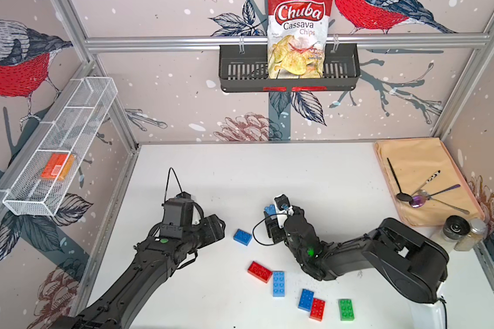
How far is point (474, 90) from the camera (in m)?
1.04
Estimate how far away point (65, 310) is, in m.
0.87
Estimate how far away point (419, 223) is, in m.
1.00
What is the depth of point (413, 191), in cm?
107.2
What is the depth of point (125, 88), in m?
1.09
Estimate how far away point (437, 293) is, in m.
0.55
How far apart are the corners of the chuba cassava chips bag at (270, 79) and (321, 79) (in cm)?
14.9
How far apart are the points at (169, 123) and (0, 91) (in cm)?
58.0
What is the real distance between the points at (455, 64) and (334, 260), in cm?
82.8
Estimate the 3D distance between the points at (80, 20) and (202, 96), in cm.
41.5
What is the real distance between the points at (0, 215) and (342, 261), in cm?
68.6
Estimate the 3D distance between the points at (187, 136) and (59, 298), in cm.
67.0
